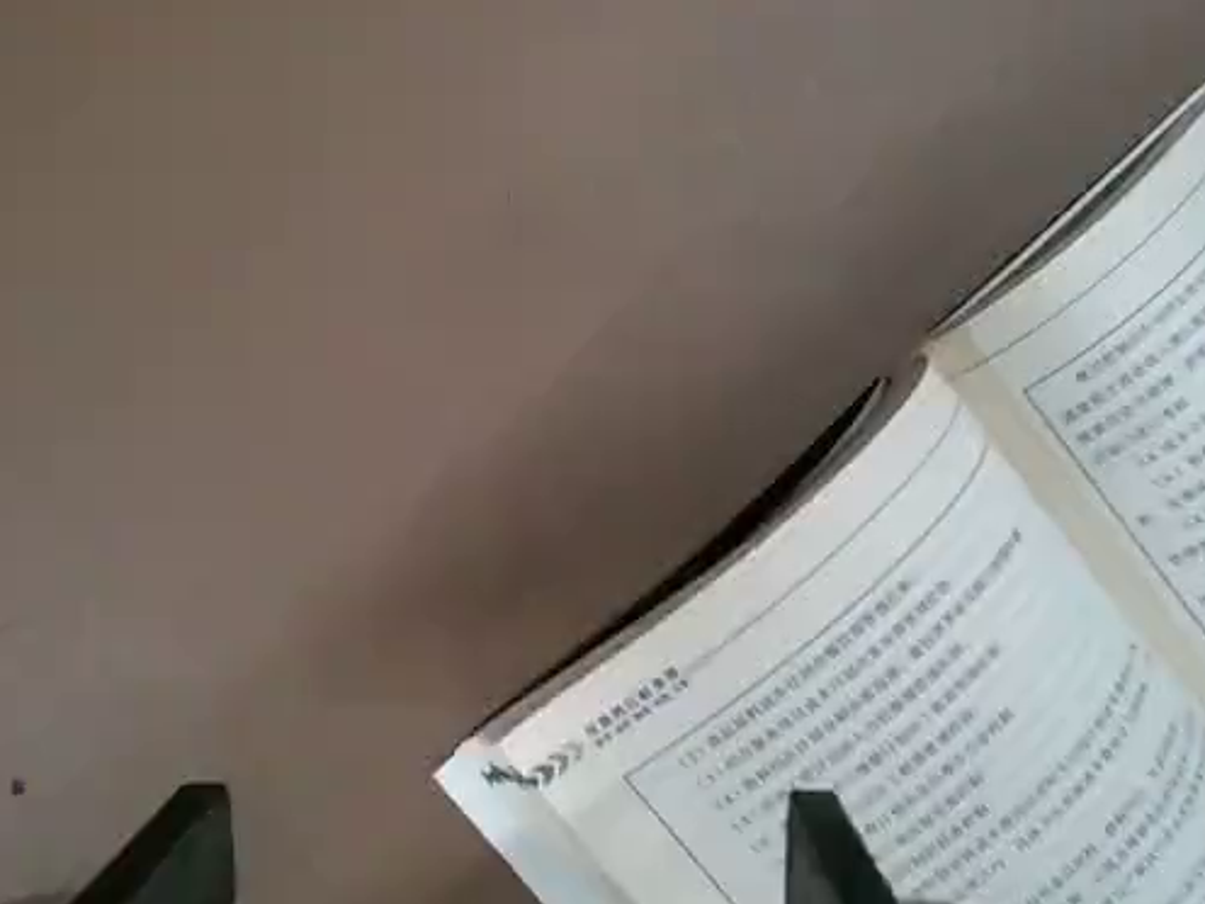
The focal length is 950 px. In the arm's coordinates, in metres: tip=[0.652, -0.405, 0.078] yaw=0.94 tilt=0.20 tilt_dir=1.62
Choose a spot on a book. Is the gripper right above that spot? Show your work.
Book: pixel (999, 633)
Going straight down, the gripper lands at: (491, 707)
Error right in the image ≈ 0.114 m
Error up in the image ≈ 0.019 m
Image right, in the arm's axes = (cos(yaw), sin(yaw)) = (cos(0.94), sin(0.94)) = (0.590, 0.808)
Image up, in the arm's axes = (-sin(yaw), cos(yaw)) = (-0.808, 0.590)
Move = error right * image right + error up * image up = 0.114 * (0.590, 0.808) + 0.019 * (-0.808, 0.590) = (0.052, 0.103) m
Goal = tip + move = (0.652, -0.405) + (0.052, 0.103) = (0.704, -0.302) m
Length of the move = sqrt(0.052^2 + 0.103^2) = 0.115 m
Lined up (within 0.02 m)? 0.115 >= 0.02, so no
